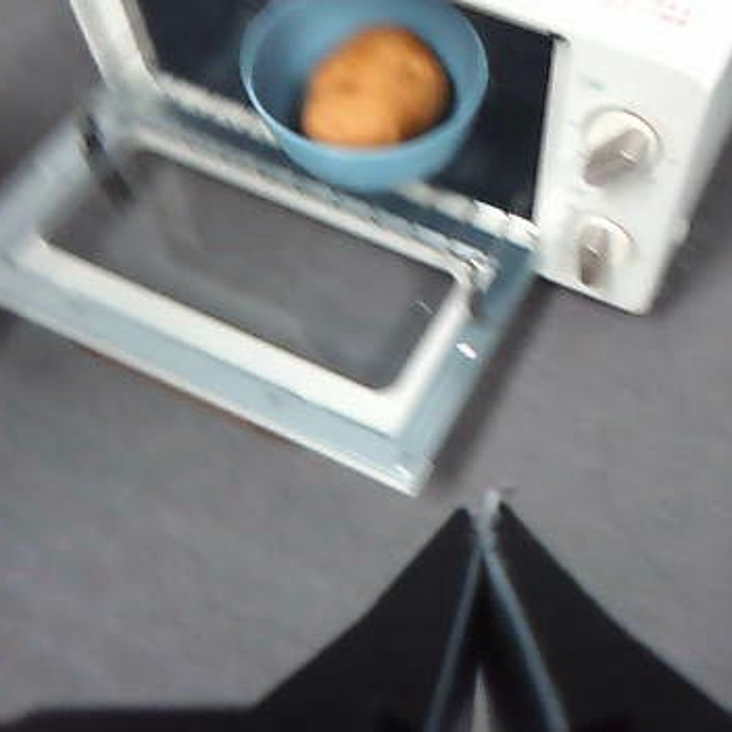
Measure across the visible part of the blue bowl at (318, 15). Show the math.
Real size ≈ 12.2 cm
Opposite edges: (245, 35), (470, 125)
Apparent size = sqrt((470 - 245)^2 + (125 - 35)^2) = 242 px
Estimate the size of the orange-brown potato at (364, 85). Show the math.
Real size ≈ 7.0 cm
Opposite edges: (309, 85), (449, 85)
Apparent size = 449 - 309 = 140 px
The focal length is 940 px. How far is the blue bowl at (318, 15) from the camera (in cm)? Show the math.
Distance from the camera = focal length * real size / apparent size = 940 * 12.2 / 242 = 47.4 cm
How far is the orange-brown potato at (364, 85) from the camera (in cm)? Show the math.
Distance from the camera = focal length * real size / apparent size = 940 * 7.0 / 140 = 47.0 cm
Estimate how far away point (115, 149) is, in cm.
57.4
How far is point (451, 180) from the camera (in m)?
0.548
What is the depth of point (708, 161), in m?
0.538
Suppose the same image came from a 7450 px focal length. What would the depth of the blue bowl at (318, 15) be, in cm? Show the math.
Distance from the camera = focal length * real size / apparent size = 7450 * 12.2 / 242 = 375.6 cm
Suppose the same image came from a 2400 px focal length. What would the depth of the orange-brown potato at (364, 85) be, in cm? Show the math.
Distance from the camera = focal length * real size / apparent size = 2400 * 7.0 / 140 = 120.0 cm
